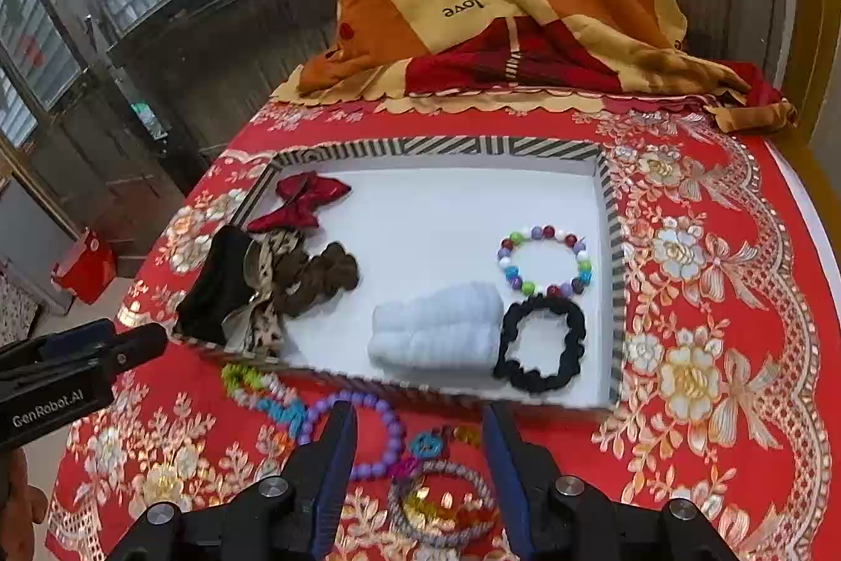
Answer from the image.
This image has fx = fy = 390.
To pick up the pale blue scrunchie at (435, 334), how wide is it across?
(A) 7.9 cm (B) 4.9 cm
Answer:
B
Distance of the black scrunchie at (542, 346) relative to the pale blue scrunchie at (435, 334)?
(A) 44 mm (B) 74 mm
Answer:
B
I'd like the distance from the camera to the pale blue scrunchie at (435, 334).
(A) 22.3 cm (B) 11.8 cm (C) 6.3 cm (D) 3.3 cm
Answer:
A
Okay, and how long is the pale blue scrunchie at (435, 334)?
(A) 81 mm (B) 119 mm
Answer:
A
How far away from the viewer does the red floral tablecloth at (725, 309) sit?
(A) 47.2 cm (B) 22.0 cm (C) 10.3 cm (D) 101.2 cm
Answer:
B
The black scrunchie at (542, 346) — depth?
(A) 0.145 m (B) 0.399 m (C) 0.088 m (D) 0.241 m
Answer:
D
